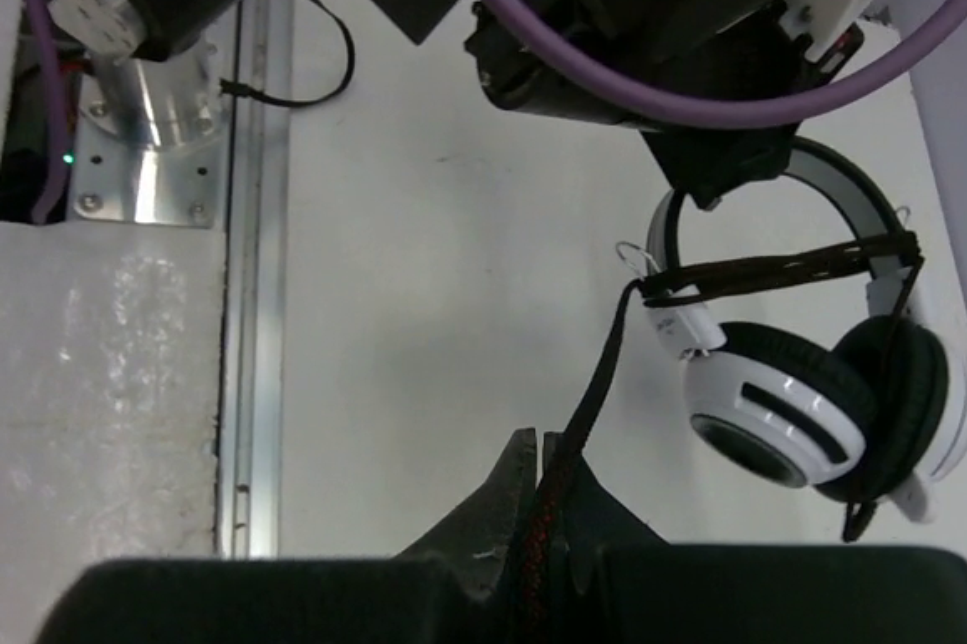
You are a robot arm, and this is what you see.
From one end to the other, the white earcup @ column 748, row 405 is roughly 93 mm.
In this image, the depth of the headphones is roughly 322 mm.
